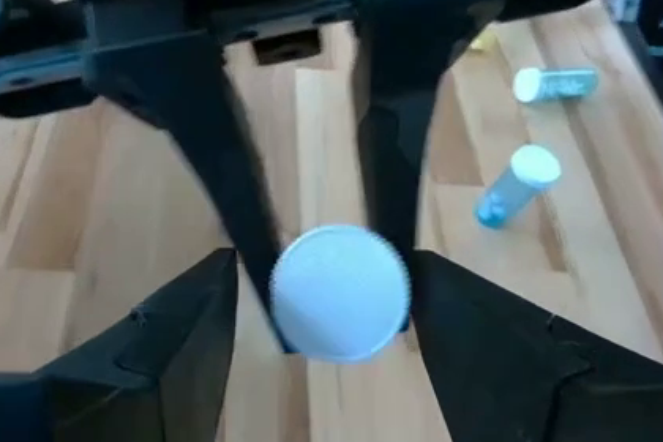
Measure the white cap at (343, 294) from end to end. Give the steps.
Real span ≈ 2.7 cm
Edge pixels: (270, 294), (409, 294)
Span in pixels = 409 - 270 = 139 px
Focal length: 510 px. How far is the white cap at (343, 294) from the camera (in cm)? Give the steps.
Depth = focal length · real span / span in pixels = 510 · 2.7 / 139 = 9.9 cm
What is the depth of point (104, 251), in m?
0.30
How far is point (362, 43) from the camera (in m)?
0.12
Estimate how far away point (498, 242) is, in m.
0.34
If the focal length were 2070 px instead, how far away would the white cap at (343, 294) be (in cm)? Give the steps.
Depth = focal length · real span / span in pixels = 2070 · 2.7 / 139 = 40.2 cm
